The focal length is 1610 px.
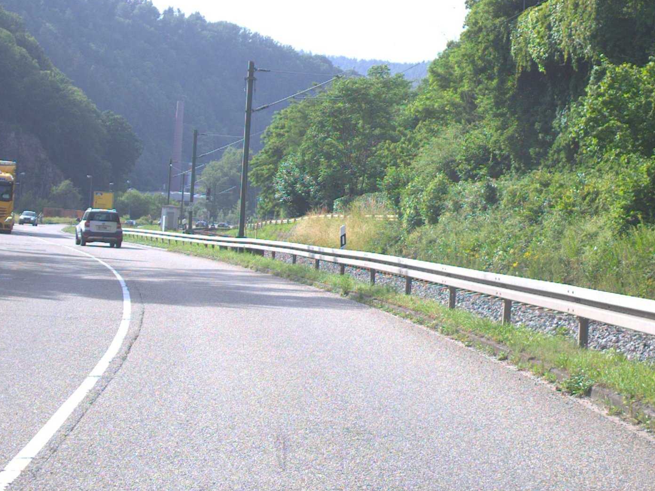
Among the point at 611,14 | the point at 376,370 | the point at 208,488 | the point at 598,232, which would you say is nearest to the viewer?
the point at 208,488

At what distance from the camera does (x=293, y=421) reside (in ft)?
39.5

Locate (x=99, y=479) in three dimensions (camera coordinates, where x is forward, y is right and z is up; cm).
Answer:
(934, -132, -134)

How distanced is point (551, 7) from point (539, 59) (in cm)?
253

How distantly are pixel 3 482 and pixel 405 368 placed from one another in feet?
25.7

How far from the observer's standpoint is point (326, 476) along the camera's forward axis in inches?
376

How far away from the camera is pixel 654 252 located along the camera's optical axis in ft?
113

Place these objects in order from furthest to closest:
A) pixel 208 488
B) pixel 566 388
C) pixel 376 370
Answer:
pixel 376 370, pixel 566 388, pixel 208 488

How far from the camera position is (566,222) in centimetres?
4233

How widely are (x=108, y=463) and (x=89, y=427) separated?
1.69 meters

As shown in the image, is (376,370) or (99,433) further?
(376,370)

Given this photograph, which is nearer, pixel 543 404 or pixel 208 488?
pixel 208 488

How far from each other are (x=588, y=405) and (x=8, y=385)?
5033 millimetres

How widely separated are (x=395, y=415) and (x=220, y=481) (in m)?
3.32

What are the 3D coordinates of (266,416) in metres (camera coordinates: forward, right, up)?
(12.17, -0.46, -1.28)

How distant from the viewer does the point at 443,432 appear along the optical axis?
11.5m

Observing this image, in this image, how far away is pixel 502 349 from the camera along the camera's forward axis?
18.3m

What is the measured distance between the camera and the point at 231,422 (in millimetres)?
11841

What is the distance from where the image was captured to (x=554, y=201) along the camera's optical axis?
46.1m

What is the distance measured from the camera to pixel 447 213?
6031cm

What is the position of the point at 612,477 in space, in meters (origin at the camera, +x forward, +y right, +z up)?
(9.57, 1.69, -1.37)

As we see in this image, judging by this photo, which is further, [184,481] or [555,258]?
[555,258]

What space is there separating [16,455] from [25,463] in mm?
402
